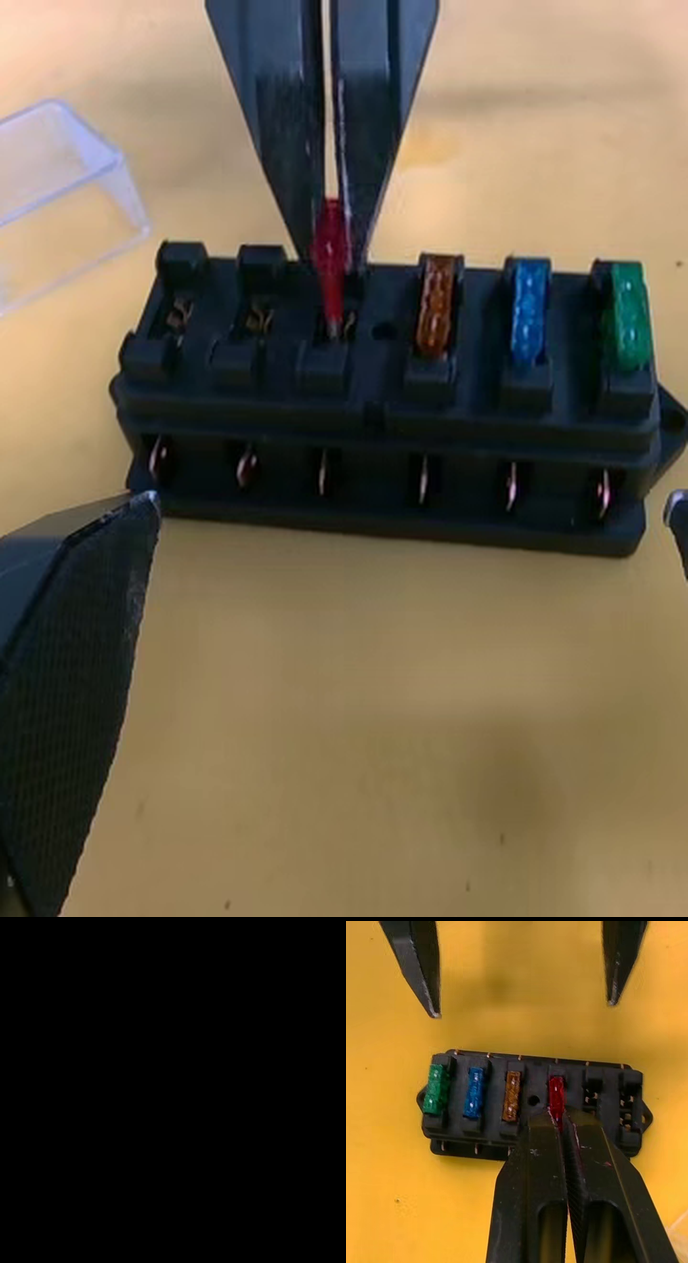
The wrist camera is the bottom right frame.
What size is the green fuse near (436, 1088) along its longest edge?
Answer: ~2.2 cm
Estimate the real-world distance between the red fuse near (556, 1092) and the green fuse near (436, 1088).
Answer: ~5.0 cm
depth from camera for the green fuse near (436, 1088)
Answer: ~11.6 cm
